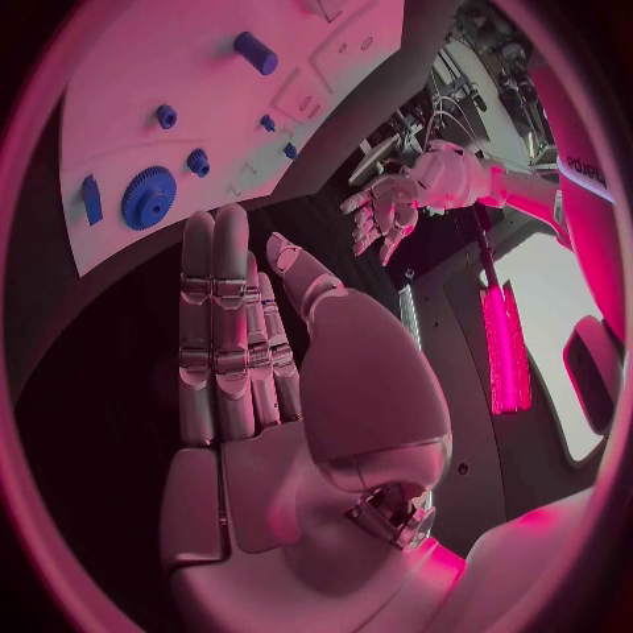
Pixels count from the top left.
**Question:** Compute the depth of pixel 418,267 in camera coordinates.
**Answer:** 266.6 cm.

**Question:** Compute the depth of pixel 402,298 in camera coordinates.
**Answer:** 273.2 cm.

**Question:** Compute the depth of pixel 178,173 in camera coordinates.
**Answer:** 13.9 cm.

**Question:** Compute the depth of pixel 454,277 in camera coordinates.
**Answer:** 204.7 cm.

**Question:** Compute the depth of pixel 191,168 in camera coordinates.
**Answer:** 14.2 cm.

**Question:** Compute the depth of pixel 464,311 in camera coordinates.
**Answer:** 160.6 cm.

